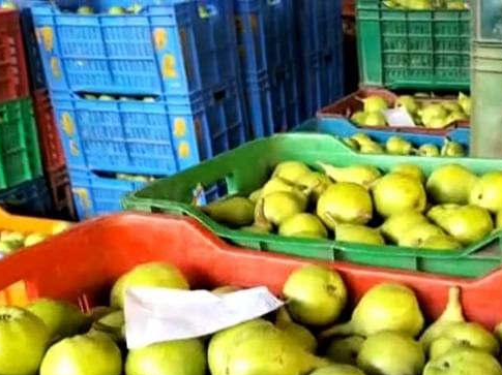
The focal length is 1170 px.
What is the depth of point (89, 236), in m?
1.41
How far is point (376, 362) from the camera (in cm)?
122.9
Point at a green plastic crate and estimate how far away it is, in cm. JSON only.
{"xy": [463, 261], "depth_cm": 134.3}
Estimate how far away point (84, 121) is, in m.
2.56
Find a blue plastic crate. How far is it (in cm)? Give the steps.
Location: (148, 130)
Opposite edges: (59, 134), (243, 126)
Size in pixels = √((243 - 59)² + (134 - 126)²) = 184 px
True size ≈ 39.7 cm
Depth = focal length × true size / size in pixels = 1170 × 39.7 / 184 = 252.4 cm
